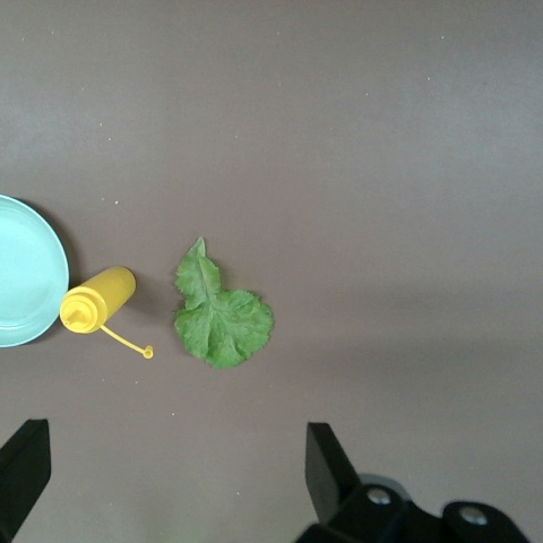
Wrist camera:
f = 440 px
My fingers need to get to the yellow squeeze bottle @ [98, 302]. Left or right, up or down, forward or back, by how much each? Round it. left by 10 centimetres, up by 0 centimetres and forward by 27 centimetres
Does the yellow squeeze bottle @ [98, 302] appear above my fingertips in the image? yes
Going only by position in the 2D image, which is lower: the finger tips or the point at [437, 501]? the point at [437, 501]
